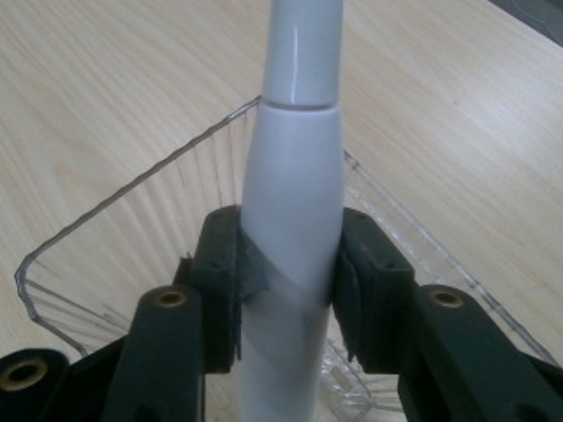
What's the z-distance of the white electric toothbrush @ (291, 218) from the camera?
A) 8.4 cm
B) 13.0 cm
A
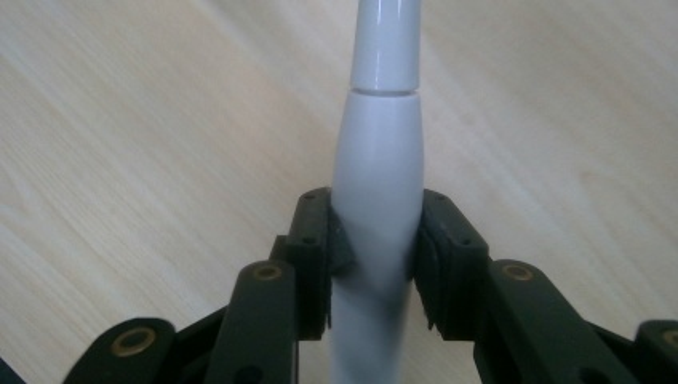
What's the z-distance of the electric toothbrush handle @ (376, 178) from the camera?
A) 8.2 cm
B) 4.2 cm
A
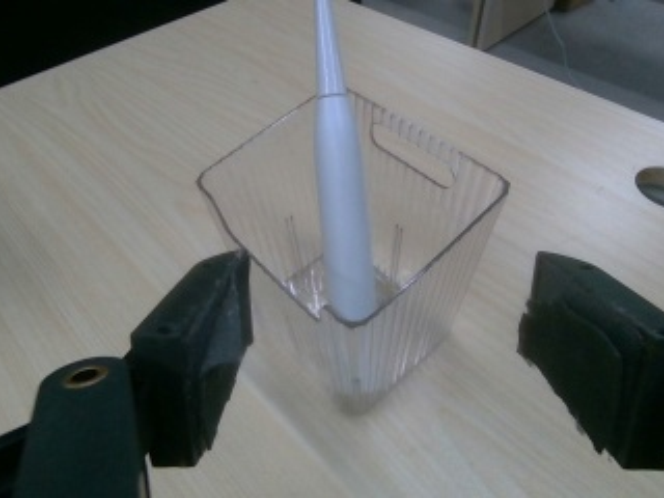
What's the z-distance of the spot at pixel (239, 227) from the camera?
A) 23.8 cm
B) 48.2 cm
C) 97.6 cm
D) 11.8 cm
A
